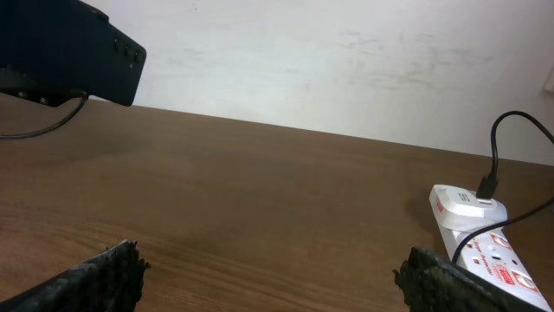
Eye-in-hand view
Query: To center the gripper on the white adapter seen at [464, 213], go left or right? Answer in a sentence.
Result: Horizontally, the white adapter seen at [464, 213] is offset from the gripper to the right.
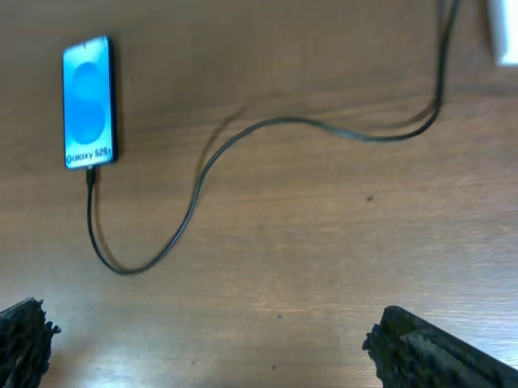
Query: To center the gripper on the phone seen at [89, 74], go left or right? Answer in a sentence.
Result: Horizontally, the phone seen at [89, 74] is offset from the gripper to the left.
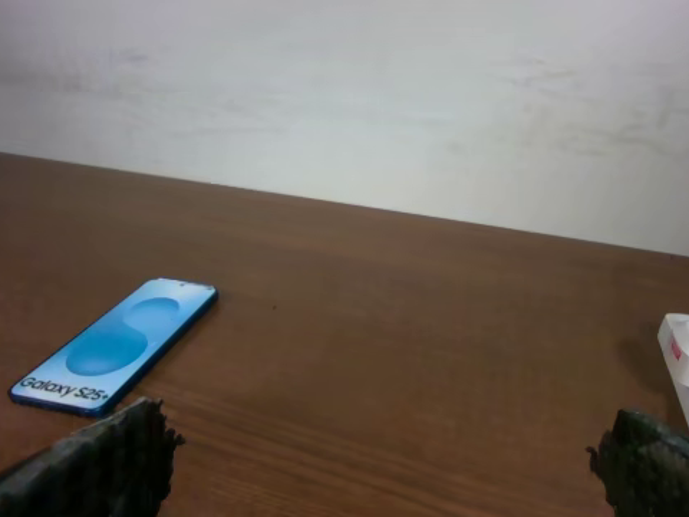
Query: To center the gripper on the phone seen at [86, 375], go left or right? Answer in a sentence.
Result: Horizontally, the phone seen at [86, 375] is offset from the gripper to the left.
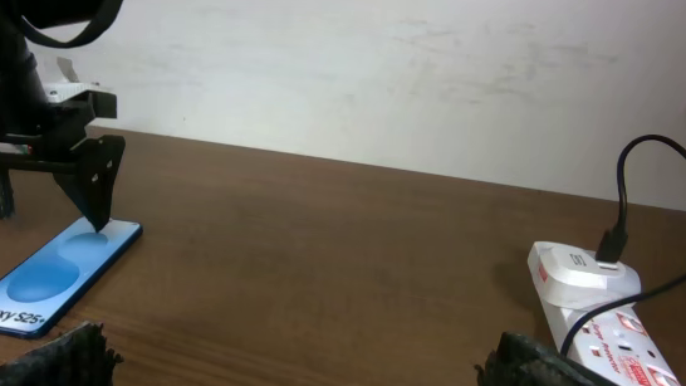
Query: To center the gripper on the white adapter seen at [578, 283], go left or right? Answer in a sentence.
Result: Horizontally, the white adapter seen at [578, 283] is offset from the gripper to the right.
